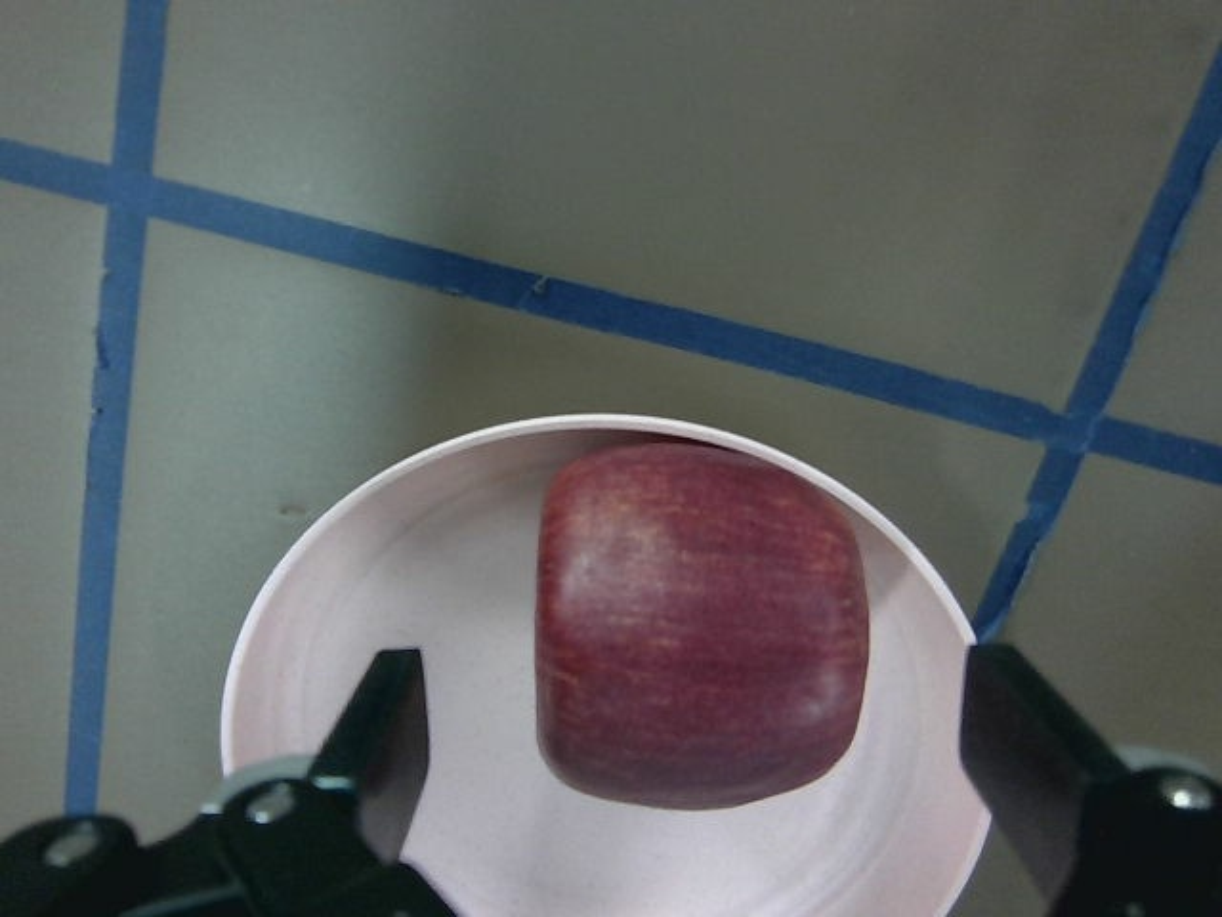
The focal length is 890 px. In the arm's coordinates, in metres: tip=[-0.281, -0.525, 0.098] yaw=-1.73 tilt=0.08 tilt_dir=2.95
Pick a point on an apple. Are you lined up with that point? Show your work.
Apple: at (701, 612)
Where the gripper would land: (690, 672)
Error right in the image ~ 0.001 m
Error up in the image ~ 0.010 m
Image right, in the arm's axes = (cos(yaw), sin(yaw)) = (cos(-1.73), sin(-1.73)) = (-0.159, -0.987)
Image up, in the arm's axes = (-sin(yaw), cos(yaw)) = (0.987, -0.159)
Move = error right * image right + error up * image up = 0.001 * (-0.159, -0.987) + 0.010 * (0.987, -0.159) = (0.010, -0.003) m
Goal = tip + move = (-0.281, -0.525) + (0.010, -0.003) = (-0.271, -0.528) m
Distance to move = sqrt(0.010**2 + (-0.003)**2) = 0.010 m
Lined up (within 0.02 m)? 0.010 < 0.02, so yes
